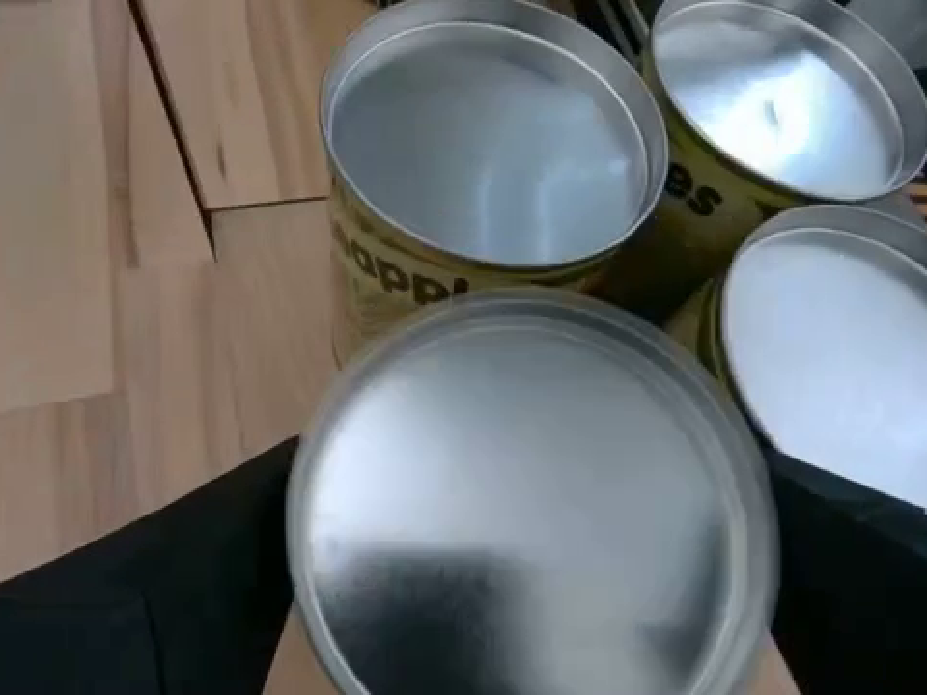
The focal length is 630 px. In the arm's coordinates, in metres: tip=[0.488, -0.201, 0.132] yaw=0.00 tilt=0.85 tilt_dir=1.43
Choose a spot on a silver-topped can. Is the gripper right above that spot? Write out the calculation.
Silver-topped can: pixel (532, 491)
Spot straight below the gripper: (529, 456)
Error right in the picture ≈ -0.006 m
Error up in the picture ≈ -0.012 m
Picture right, in the arm's axes = (cos(yaw), sin(yaw)) = (cos(0.00), sin(0.00)) = (1.000, 0.000)
Picture up, in the arm's axes = (-sin(yaw), cos(yaw)) = (0.000, 1.000)
Move = error right · picture right + error up · picture up = -0.006 · (1.000, 0.000) + (-0.012) · (0.000, 1.000) = (-0.006, -0.012) m
Target = tip + move = (0.488, -0.201) + (-0.006, -0.012) = (0.482, -0.213) m
Distance to move = √((-0.006)² + (-0.012)²) = 0.013 m
Lined up (within 0.02 m)? 0.013 < 0.02, so yes
